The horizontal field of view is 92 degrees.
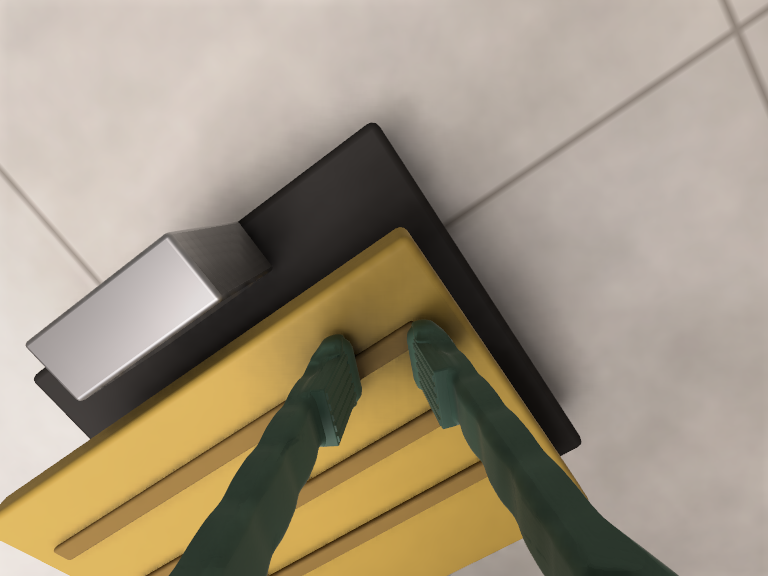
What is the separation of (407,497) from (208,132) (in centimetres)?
28.8

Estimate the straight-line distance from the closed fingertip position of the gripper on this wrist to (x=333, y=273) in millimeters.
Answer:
47

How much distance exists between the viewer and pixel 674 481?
34.3 cm

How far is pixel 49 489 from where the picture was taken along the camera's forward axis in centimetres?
19.3

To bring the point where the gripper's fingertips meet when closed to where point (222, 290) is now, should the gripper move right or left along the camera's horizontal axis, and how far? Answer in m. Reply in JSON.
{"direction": "left", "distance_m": 0.078}

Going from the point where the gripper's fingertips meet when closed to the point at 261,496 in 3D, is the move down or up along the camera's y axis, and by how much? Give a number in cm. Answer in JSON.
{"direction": "down", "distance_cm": 2.1}

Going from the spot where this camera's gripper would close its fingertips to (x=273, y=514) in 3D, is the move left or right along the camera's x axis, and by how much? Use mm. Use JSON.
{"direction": "left", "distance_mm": 30}

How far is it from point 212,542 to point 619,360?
333 mm

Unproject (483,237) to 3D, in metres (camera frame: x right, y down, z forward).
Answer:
(0.079, -0.040, 0.295)

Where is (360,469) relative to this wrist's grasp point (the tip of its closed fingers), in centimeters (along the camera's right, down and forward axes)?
(-1.3, 6.5, 2.8)

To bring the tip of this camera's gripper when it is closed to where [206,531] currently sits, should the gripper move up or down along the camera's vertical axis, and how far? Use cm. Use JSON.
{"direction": "down", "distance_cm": 2.3}

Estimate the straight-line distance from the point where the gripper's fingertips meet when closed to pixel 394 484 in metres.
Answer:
0.089

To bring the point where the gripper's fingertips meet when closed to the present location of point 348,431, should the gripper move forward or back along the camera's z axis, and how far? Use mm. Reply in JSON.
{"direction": "forward", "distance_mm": 22}

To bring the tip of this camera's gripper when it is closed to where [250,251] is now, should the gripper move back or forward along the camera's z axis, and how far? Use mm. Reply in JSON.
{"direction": "forward", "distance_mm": 61}

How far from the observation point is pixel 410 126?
0.908ft

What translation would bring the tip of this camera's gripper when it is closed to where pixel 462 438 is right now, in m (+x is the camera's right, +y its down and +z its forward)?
(0.043, 0.049, 0.031)

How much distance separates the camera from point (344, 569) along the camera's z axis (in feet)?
0.794

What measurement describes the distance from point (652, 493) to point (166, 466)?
40.5 cm

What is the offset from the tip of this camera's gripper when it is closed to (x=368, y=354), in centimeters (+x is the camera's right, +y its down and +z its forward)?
(-0.7, -0.3, -0.1)

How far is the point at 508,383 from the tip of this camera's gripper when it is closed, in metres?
0.070
